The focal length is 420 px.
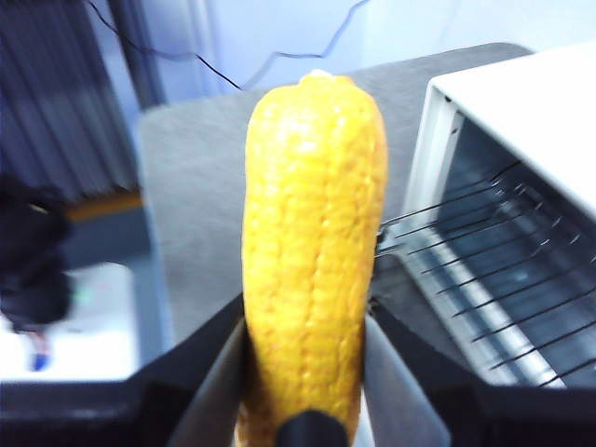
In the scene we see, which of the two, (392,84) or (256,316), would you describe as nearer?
(256,316)

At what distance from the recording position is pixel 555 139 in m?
0.29

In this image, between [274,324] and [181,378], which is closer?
[181,378]

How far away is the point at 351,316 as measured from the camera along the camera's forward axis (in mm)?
104

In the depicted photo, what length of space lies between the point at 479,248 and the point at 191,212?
0.33 m

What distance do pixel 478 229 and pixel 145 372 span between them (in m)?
0.44

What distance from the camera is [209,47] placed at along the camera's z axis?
3.624ft

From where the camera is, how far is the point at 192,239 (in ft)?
1.59

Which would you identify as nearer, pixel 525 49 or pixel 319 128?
pixel 319 128

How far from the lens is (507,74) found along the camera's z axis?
35.3cm

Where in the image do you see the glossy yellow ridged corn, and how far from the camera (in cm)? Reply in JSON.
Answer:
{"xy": [312, 242], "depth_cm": 9.7}

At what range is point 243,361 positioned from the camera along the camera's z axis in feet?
0.38

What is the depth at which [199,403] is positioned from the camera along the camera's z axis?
0.263ft

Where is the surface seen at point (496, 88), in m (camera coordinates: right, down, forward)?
(0.153, -0.107, 0.337)

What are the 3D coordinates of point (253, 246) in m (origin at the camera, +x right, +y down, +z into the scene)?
(-0.013, 0.006, 0.101)

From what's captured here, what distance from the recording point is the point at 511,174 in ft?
1.44

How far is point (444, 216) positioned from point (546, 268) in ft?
0.37

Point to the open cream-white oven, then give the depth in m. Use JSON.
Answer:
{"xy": [521, 186], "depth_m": 0.455}

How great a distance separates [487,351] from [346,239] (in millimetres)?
329
